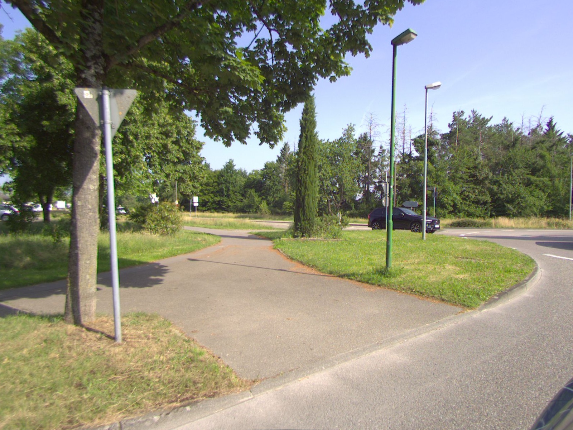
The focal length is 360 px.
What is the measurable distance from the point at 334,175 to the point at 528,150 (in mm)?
25543

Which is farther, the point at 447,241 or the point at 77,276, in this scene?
the point at 447,241

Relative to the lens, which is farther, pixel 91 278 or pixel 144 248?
pixel 144 248

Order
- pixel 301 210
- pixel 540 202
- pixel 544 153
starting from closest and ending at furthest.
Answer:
1. pixel 301 210
2. pixel 540 202
3. pixel 544 153

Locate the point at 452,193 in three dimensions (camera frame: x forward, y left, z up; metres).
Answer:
(45.19, -21.22, 2.62)

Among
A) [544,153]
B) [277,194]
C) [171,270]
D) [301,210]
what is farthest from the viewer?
[277,194]

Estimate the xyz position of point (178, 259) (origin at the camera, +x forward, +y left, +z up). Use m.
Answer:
(10.51, 3.18, -1.27)

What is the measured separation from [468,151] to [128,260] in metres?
46.8

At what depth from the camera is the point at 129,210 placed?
24.0 metres

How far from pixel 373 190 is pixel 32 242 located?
56.1 meters

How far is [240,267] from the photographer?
30.2 ft

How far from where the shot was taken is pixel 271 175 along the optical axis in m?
77.4

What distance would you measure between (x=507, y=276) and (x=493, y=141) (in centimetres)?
6144

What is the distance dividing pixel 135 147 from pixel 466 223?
27.4 m

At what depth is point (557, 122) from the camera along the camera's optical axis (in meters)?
63.2

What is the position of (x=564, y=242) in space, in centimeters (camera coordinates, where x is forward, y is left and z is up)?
(1447, -1135, -109)

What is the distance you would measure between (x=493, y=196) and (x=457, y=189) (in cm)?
529

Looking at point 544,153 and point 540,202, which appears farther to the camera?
point 544,153

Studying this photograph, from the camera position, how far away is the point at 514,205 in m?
42.9

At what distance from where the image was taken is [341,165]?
4714 cm

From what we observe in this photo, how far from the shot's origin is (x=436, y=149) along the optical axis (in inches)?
1935

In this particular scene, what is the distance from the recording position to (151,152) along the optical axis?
47.7 feet

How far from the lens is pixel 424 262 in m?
8.52
